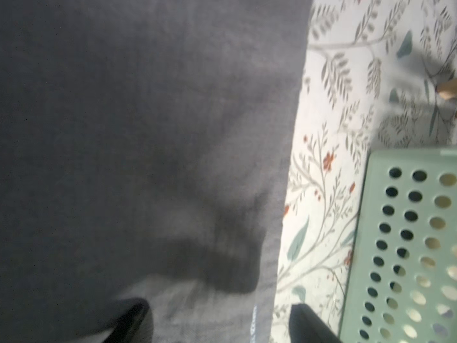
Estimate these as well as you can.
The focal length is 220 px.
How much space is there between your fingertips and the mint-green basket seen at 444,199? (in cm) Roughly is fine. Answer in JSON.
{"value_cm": 17}
